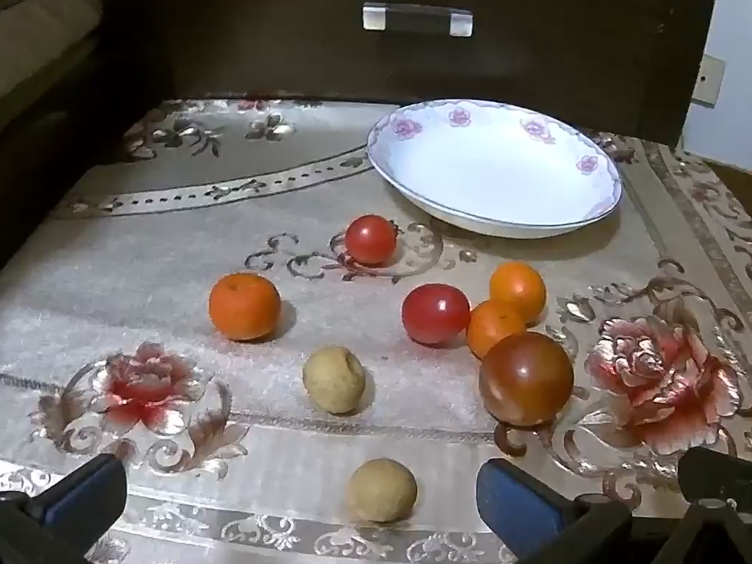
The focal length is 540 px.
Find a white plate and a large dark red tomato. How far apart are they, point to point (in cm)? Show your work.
White plate: at (492, 168), depth ~ 36.7 cm
Large dark red tomato: at (436, 312), depth ~ 24.7 cm
Offset in the image plane ~ 13.7 cm
Depth offset = 36.7 - 24.7 = 12.0 cm
Total distance = sqrt(offset in the image plane**2 + depth offset**2) = sqrt(13.7**2 + 12.0**2) = 18.2 cm
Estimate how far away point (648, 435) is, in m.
0.213
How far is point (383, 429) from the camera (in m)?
0.229
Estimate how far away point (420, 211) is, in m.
0.342
